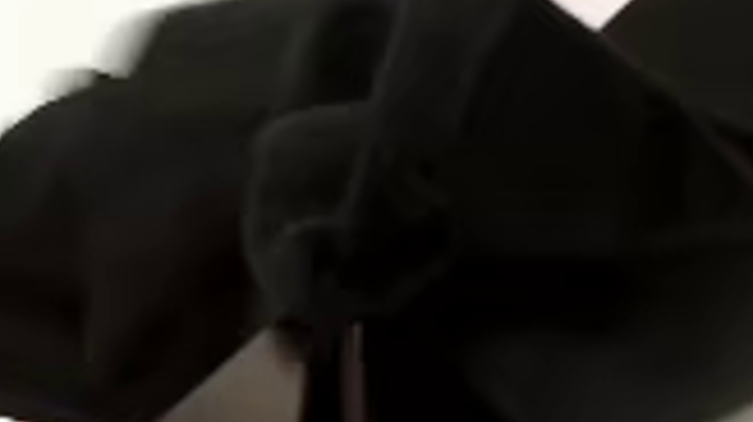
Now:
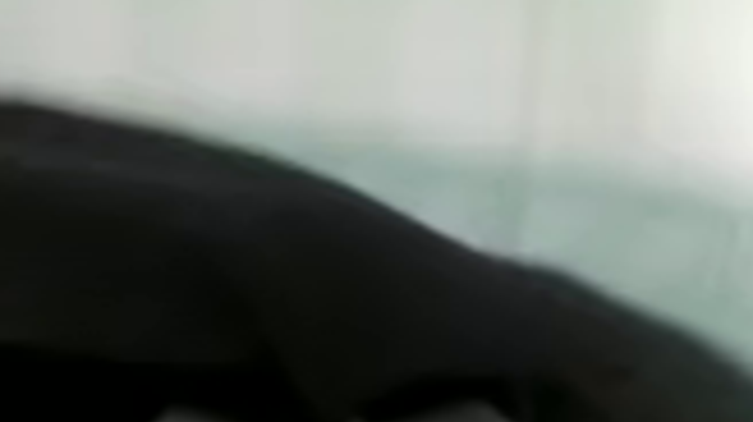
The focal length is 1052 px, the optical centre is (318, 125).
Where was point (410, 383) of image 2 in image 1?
on the gripper
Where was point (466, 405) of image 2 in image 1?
on the gripper
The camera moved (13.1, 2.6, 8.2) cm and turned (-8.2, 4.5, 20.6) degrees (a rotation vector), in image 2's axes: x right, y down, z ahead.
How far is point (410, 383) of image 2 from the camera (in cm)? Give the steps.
In image 1: it moves with the camera, so can't triangulate
Depth by eye ≈ 15.4 cm
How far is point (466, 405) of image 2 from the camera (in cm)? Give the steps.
In image 1: it moves with the camera, so can't triangulate
Depth by eye ≈ 14.6 cm
